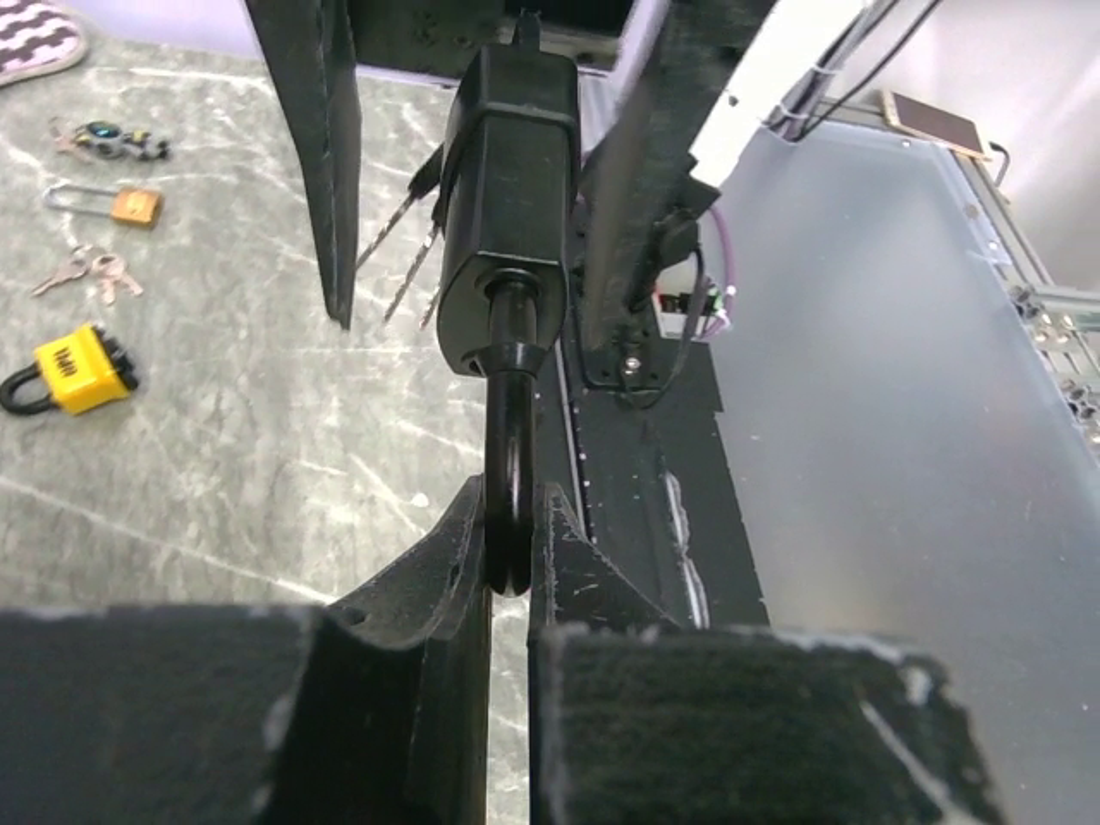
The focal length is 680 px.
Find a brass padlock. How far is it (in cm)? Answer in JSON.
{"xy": [134, 207], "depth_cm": 47.8}
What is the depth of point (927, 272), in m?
0.690
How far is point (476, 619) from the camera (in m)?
0.075
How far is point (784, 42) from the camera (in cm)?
37.6
